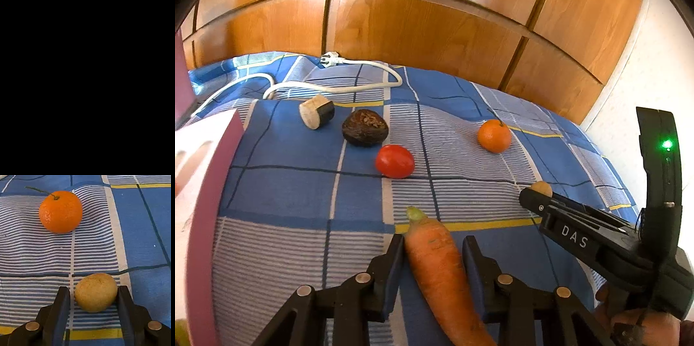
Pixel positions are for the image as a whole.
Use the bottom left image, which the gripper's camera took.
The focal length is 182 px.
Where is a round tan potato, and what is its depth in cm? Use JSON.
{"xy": [95, 292], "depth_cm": 10.8}
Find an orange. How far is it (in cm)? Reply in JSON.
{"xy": [60, 211], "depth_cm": 14.9}
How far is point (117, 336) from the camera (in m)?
0.103
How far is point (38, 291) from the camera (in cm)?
13.0
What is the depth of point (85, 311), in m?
0.117
